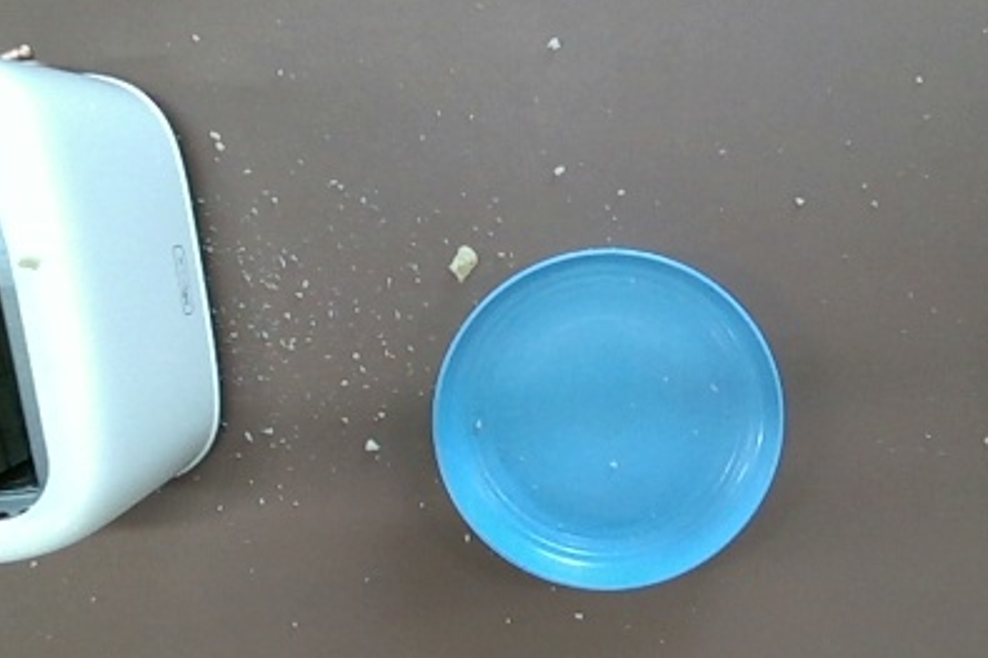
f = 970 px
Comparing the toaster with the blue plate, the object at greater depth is the blue plate.
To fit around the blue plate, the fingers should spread 197 mm.
